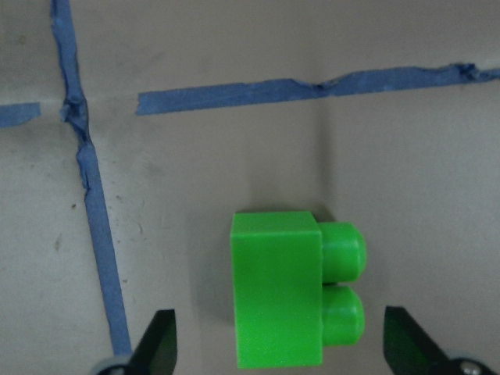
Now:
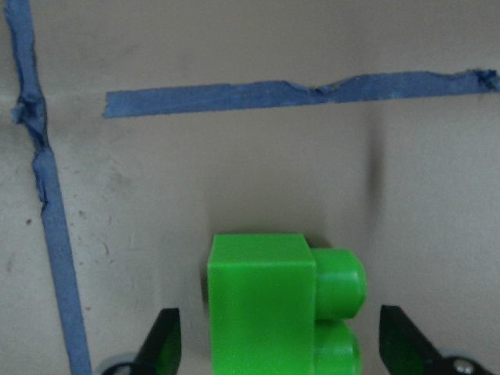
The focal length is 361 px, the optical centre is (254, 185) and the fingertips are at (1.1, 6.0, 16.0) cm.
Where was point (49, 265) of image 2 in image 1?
[91, 243]
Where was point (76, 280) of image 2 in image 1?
[115, 256]
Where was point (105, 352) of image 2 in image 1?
[141, 320]
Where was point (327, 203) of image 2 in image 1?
[331, 183]
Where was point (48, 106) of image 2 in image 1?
[89, 106]
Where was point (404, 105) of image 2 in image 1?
[395, 96]
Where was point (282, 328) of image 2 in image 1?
[294, 290]
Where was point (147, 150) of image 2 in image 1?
[174, 142]
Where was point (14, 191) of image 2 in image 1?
[61, 180]
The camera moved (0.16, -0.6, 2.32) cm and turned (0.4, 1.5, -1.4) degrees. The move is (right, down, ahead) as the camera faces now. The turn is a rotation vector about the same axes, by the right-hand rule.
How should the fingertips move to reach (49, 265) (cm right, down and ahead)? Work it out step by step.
Same point in image 1: (91, 243)
Lens distortion: small
Corrected for the turn = (91, 243) rotated by (-0.4, -1.5, 1.4) degrees = (78, 242)
Shift in x = 78 - 49 = 29 px
Pixels from centre = 78 - 254 = -176 px
Depth = (focal length · move right - pixels from centre · move ahead) / shift = (361 · 0.16 - (-176) · 2.32) / 29 = (57.76 - (-408.32)) / 29 = 466.08 / 29 = 16.1 cm
Right of the camera = (x - centre x) · depth / focal length = (49 - 254) · 16.1 / 361 = -9.1 cm
Down from the camera = (y - centre y) · depth / focal length = (265 - 185) · 16.1 / 361 = 3.6 cm
Offset = (right, down, depth) - fingertips = (-9.1, 3.6, 16.1) - (1.1, 6.0, 16.0) = (-10.2, -2.4, 0.1) cm
If I closed now, would that point be between the fingertips? no
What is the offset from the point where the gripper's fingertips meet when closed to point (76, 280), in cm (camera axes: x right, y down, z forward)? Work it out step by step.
Same point in image 1: (115, 256)
Lens distortion: small
Corrected for the turn = (115, 256) rotated by (-0.4, -1.5, 1.4) degrees = (102, 256)
Shift in x = 102 - 76 = 26 px
Pixels from centre = 102 - 254 = -152 px
Depth = (focal length · move right - pixels from centre · move ahead) / shift = (361 · 0.16 - (-152) · 2.32) / 26 = (57.76 - (-352.64)) / 26 = 410.4 / 26 = 15.8 cm
Right of the camera = (x - centre x) · depth / focal length = (76 - 254) · 15.8 / 361 = -7.8 cm
Down from the camera = (y - centre y) · depth / focal length = (280 - 185) · 15.8 / 361 = 4.2 cm
Offset = (right, down, depth) - fingertips = (-7.8, 4.2, 15.8) - (1.1, 6.0, 16.0) = (-8.9, -1.8, -0.2) cm
If I closed now, would that point be between the fingertips? no
